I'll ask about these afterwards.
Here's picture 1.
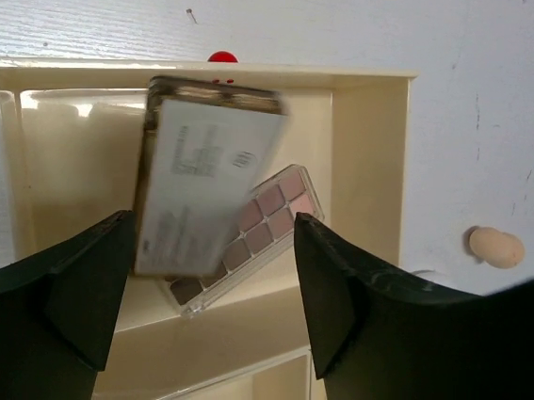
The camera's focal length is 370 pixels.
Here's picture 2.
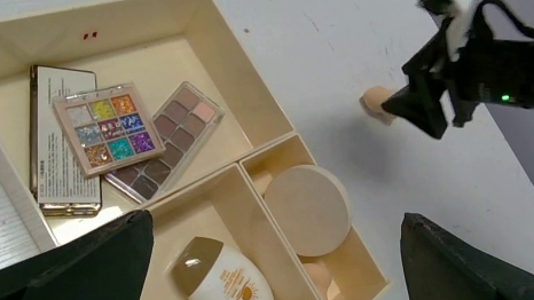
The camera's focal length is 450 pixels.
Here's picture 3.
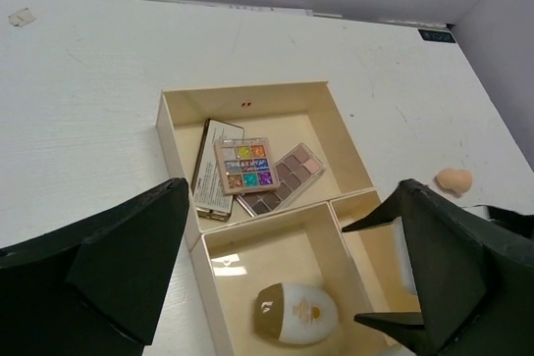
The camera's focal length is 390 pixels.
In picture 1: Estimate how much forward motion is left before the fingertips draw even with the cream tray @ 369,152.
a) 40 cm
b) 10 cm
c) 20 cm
b
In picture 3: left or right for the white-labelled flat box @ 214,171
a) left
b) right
a
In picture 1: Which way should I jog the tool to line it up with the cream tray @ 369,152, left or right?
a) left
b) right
b
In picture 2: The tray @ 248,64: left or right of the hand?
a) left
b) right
a
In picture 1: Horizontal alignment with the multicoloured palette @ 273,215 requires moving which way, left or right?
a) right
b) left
a
